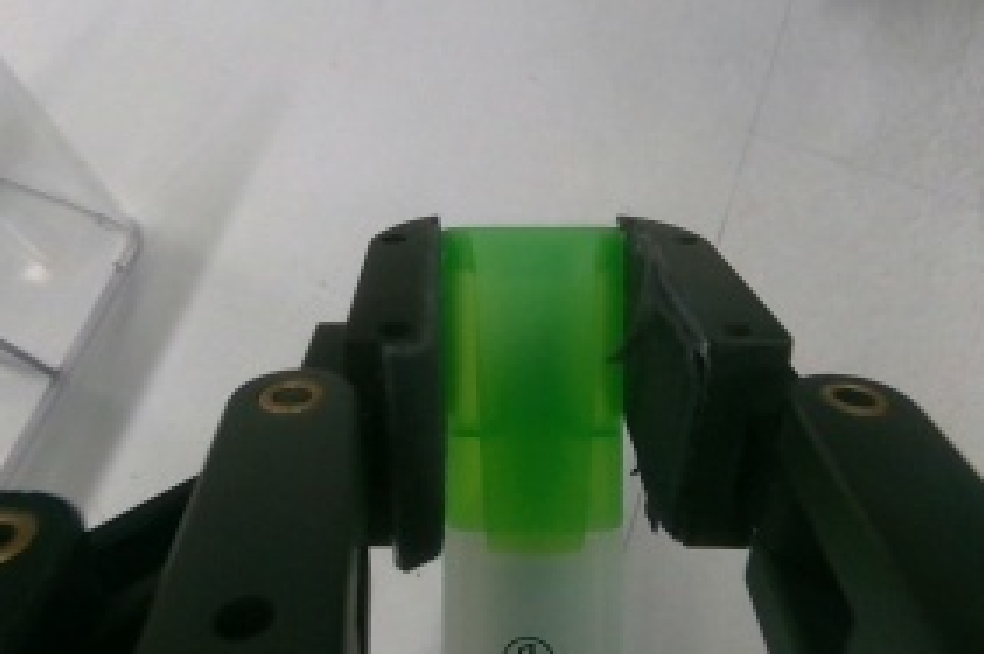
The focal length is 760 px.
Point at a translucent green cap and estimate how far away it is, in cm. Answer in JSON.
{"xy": [534, 278], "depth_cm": 10.3}
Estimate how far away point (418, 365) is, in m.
0.081
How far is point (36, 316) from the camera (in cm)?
18.2
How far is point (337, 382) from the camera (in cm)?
8.1
